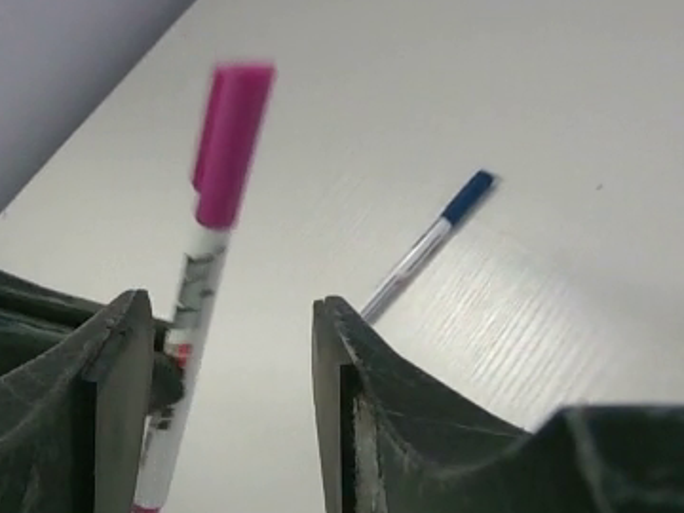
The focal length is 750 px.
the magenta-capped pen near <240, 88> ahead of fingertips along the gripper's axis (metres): 0.046
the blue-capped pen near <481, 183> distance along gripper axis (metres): 0.233
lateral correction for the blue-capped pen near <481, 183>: right
